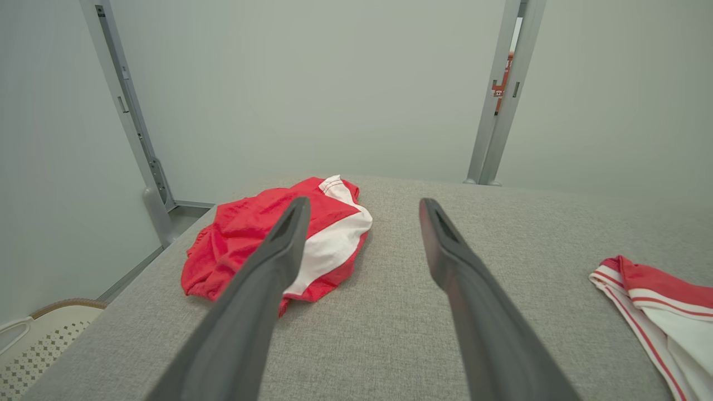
Measured from the camera, the surface at column 84, row 92 sits behind the surface at column 348, row 274 by 243 millimetres.
The surface at column 301, row 163 appears at a camera distance of 801 millimetres.
Looking through the camera, the surface at column 80, row 141 is about 501 millimetres away.
Between the surface at column 82, row 27 and the surface at column 84, row 92, the distance is 118 millimetres.
From the viewpoint of this photo, the surface at column 82, row 27 is 472 millimetres away.
The surface at column 644, row 149 has a depth from the camera of 656 millimetres.
